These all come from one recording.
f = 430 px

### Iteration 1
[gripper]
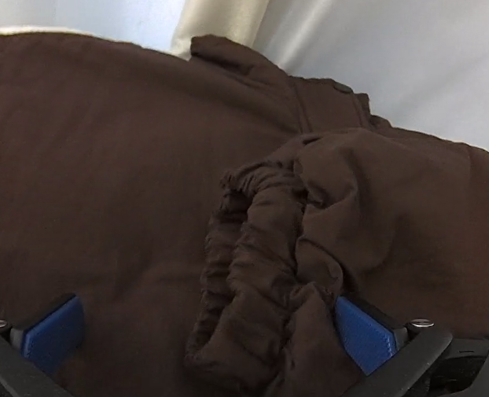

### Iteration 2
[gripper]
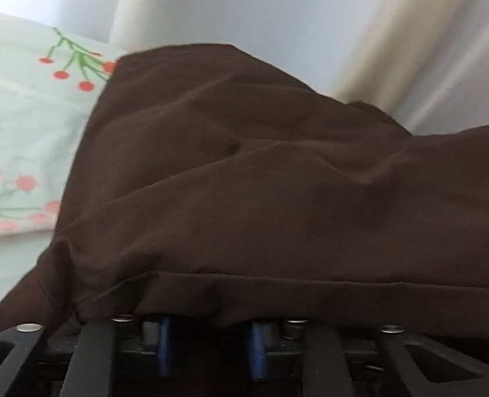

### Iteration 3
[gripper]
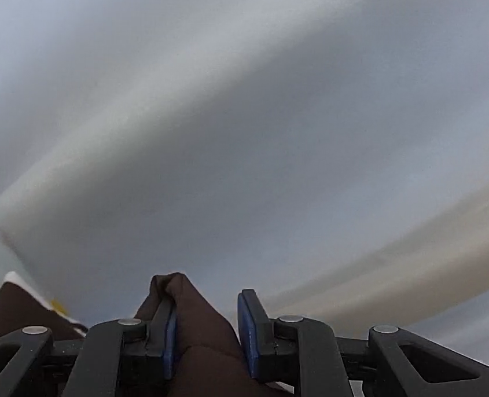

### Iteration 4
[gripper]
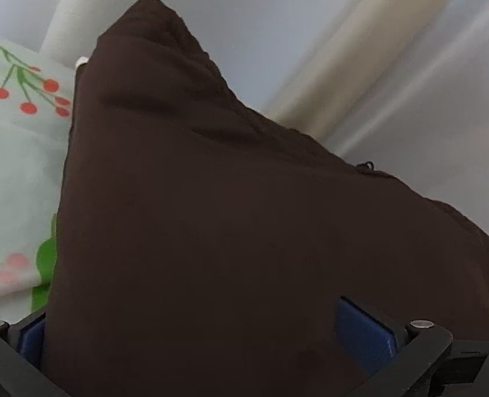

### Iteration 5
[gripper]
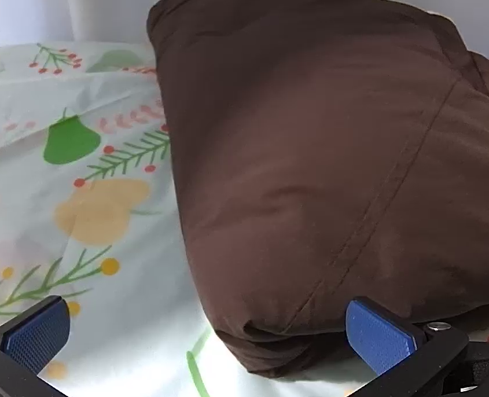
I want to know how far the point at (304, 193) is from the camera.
around 271 millimeters

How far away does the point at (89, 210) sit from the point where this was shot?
around 401 millimeters

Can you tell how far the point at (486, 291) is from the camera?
around 249 millimeters

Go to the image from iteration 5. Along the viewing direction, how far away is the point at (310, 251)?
around 251 millimeters

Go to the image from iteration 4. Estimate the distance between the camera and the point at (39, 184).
around 210 millimeters

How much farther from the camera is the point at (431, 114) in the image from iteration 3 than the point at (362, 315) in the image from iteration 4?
194 millimeters

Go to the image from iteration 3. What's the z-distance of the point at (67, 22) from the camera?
around 279 millimeters

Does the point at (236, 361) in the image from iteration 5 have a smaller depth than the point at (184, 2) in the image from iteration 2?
yep

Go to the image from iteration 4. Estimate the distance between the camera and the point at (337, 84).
around 429 millimeters

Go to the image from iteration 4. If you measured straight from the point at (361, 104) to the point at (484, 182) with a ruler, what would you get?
around 263 millimeters

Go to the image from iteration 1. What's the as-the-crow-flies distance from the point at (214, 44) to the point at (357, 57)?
around 122 millimeters

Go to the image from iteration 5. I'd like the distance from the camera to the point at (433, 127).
around 281 millimeters

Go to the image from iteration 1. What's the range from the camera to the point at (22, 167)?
around 189 millimeters

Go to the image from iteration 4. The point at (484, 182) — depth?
around 577 millimeters

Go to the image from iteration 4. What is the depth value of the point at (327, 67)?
around 419 millimeters

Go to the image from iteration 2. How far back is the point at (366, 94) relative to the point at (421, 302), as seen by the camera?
around 321 millimeters

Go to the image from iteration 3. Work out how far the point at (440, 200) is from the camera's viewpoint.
around 354 millimeters

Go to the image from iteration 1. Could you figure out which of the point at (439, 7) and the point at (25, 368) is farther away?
the point at (439, 7)

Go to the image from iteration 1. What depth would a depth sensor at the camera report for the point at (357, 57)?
around 346 millimeters

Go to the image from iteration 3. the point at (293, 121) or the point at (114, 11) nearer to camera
the point at (114, 11)

